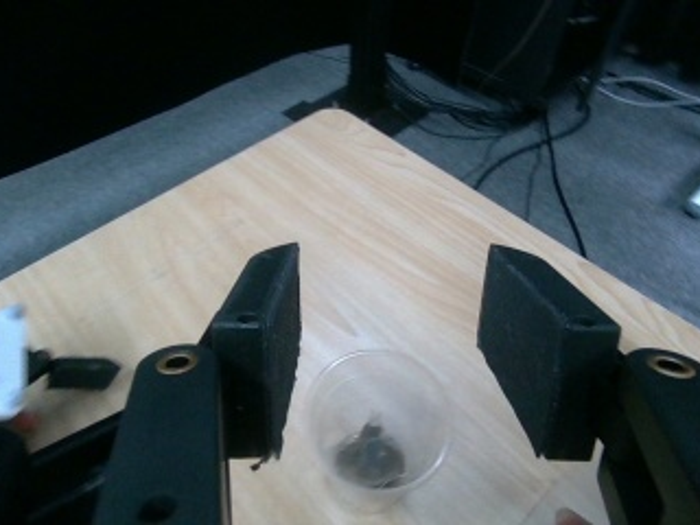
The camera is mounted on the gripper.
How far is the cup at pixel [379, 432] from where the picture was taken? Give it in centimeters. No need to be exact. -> Around 24 cm
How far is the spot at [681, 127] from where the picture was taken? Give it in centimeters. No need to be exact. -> Around 159 cm
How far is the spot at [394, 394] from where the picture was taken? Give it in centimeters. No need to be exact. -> Around 25 cm
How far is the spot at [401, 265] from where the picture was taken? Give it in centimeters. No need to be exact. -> Around 40 cm
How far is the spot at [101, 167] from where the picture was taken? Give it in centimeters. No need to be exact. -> Around 139 cm
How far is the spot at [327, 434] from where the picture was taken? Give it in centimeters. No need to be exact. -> Around 24 cm
